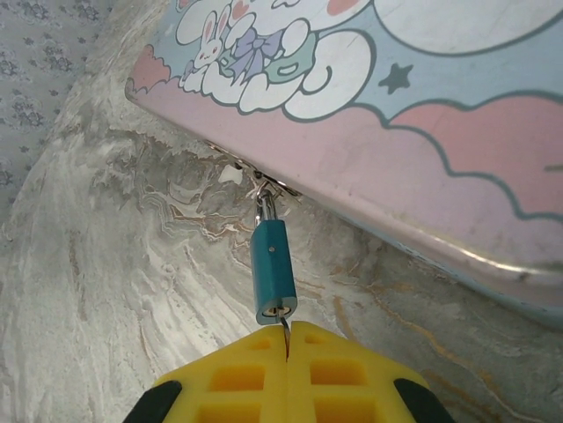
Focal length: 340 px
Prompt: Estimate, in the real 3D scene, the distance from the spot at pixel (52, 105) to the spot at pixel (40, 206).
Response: About 26.4 cm.

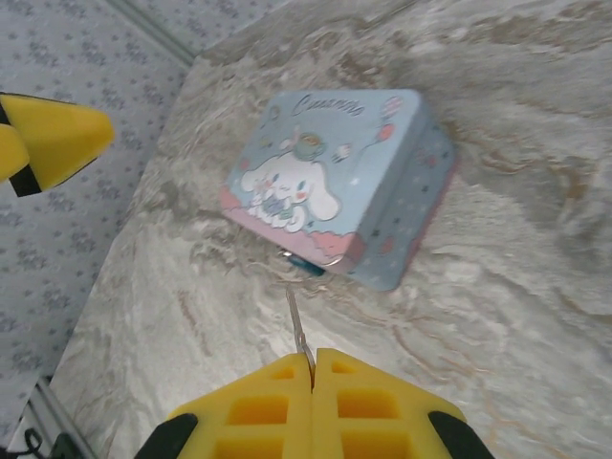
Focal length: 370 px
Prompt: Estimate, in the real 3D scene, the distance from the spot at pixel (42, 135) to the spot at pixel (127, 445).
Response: About 37.8 cm.

